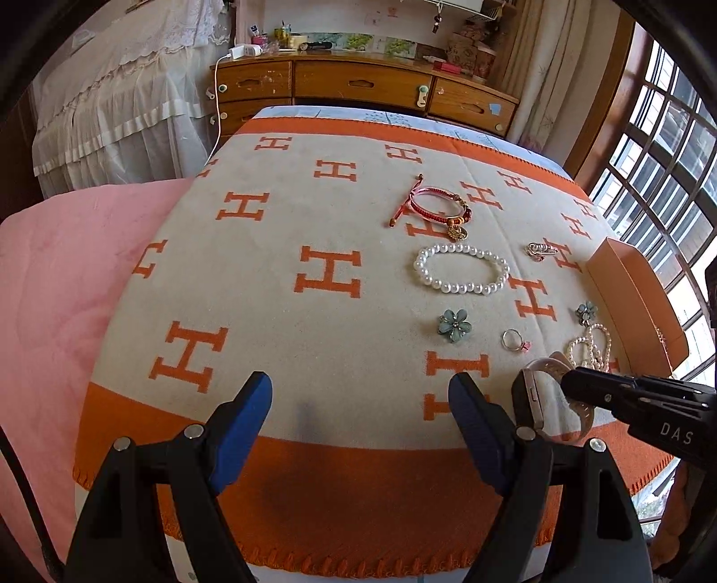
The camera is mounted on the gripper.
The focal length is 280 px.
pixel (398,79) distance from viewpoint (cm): 71.8
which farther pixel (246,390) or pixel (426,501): pixel (426,501)
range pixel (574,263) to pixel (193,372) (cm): 38.0
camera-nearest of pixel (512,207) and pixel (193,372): pixel (193,372)
